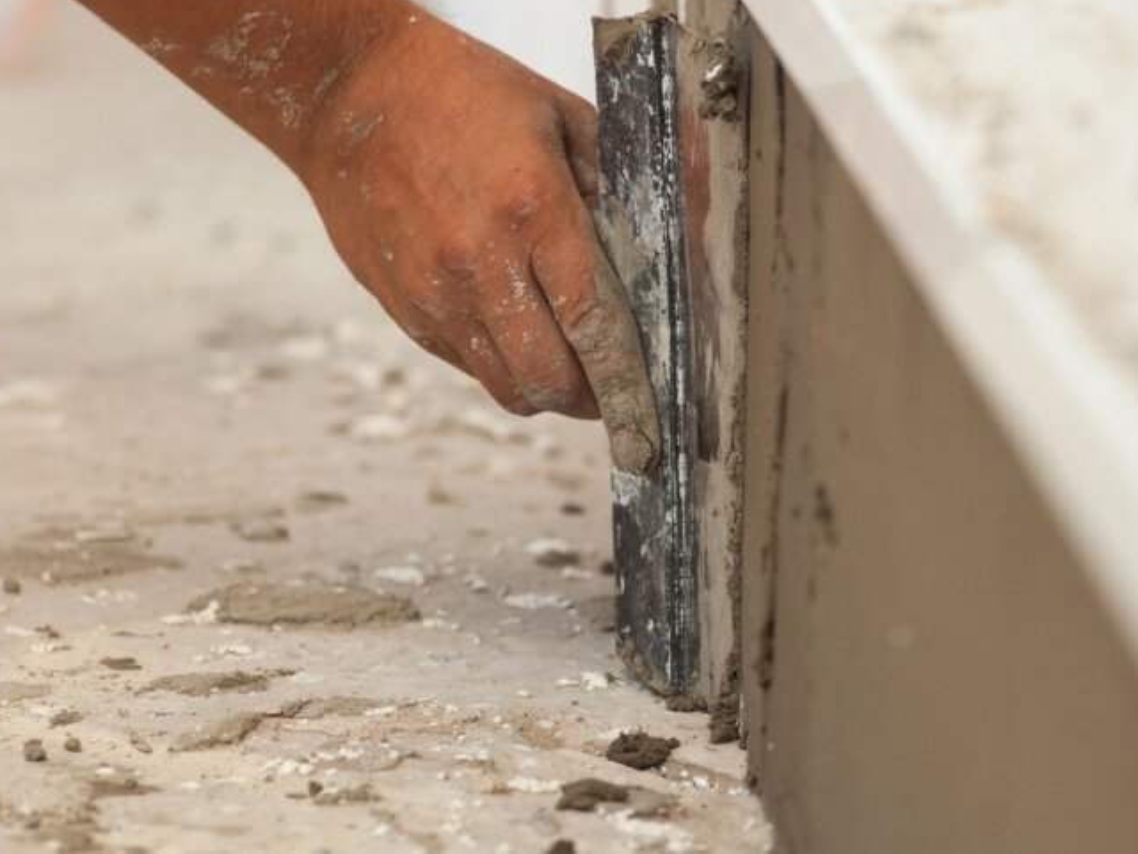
1. Estimate the actual length of the trowel blade at 660,333.
A) 0.67 m B) 0.43 m C) 1.06 m D) 0.27 m
D)
2. Give me a length estimate for the plastering trowel at 681,338.
A) 0.48 m B) 0.09 m C) 0.27 m D) 0.15 m
C)
